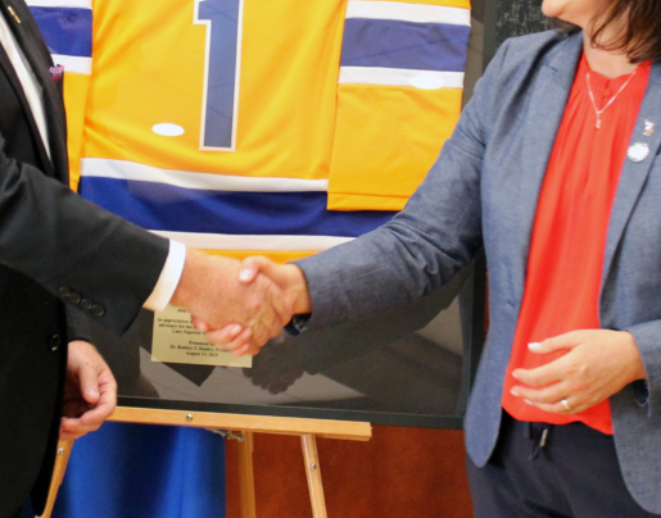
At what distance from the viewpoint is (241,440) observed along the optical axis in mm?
2137

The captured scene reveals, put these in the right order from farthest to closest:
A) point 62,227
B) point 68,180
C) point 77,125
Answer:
1. point 77,125
2. point 68,180
3. point 62,227

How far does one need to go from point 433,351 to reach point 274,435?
0.86 m

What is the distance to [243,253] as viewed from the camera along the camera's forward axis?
2.04 metres

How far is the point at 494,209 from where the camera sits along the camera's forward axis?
1.57 metres

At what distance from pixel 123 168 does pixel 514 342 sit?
2.81 feet

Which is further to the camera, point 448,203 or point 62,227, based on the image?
point 448,203

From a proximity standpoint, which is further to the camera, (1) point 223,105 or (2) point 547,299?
(1) point 223,105

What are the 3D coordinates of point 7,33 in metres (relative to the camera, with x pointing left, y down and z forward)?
(0.49, -0.34, 1.59)

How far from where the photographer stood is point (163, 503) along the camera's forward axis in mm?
2323

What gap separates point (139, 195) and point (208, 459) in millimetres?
614

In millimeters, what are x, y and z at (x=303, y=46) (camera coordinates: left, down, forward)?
(50, -393, 1991)

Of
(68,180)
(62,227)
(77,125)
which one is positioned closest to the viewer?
(62,227)

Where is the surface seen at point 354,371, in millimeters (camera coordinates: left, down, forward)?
(-44, 207, 2040)

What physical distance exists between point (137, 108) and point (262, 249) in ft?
1.16

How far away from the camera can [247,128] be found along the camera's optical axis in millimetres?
2003

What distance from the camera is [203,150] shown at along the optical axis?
6.60 feet

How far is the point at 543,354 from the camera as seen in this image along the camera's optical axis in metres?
1.41

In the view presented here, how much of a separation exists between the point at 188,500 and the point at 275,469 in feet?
1.69

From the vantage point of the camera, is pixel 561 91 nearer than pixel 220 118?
Yes

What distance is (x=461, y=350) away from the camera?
6.74 ft

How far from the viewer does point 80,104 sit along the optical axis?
6.52ft

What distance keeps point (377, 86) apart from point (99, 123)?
525mm
